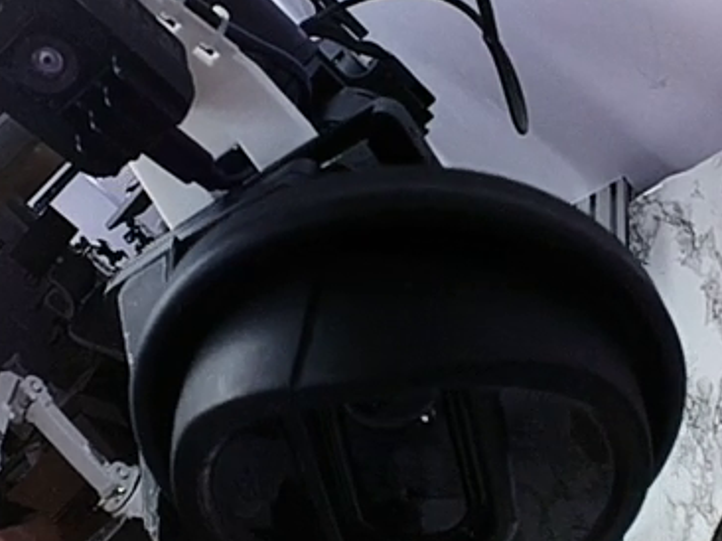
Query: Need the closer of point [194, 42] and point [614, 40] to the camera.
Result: Point [194, 42].
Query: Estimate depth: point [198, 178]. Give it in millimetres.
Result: Approximately 175 mm.
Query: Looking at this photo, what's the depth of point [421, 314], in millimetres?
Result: Approximately 77 mm.
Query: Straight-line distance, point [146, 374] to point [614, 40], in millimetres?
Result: Approximately 663 mm.
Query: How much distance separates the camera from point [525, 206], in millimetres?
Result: Approximately 80 mm.
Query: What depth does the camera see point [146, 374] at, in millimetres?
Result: Approximately 94 mm.
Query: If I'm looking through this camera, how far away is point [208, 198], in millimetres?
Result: Approximately 184 mm.
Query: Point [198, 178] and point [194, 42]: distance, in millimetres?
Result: Approximately 35 mm.
